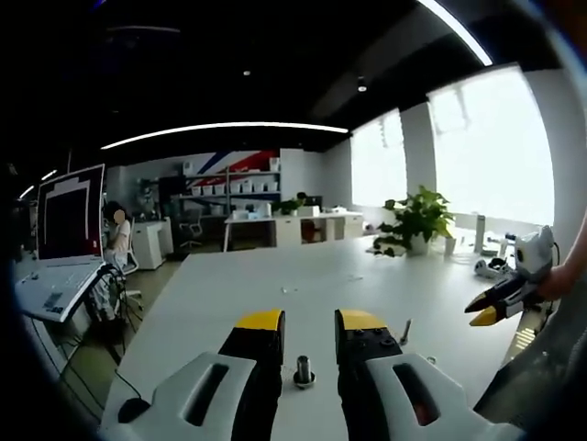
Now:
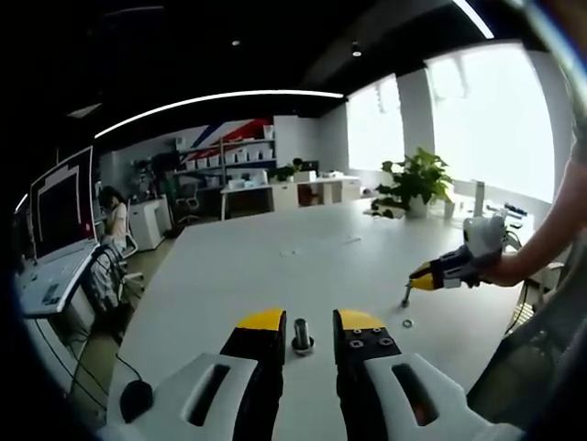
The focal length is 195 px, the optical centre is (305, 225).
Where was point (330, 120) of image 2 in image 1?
[335, 155]
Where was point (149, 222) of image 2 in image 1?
[151, 243]
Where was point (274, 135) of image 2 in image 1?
[280, 168]
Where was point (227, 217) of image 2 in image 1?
[229, 249]
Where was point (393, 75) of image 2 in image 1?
[396, 110]
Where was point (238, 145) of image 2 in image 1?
[243, 175]
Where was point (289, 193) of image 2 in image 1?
[292, 227]
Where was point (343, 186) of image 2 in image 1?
[346, 222]
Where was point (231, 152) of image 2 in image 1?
[237, 181]
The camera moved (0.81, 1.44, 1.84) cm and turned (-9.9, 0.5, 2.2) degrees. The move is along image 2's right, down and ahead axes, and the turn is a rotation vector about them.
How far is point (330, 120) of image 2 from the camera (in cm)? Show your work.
Match in image 1: (335, 155)
Lens distortion: too large to triangulate
Estimated depth ~ 455.1 cm
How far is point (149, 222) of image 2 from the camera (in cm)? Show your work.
Match in image 1: (151, 243)
Lens distortion: too large to triangulate
Estimated depth ~ 233.2 cm
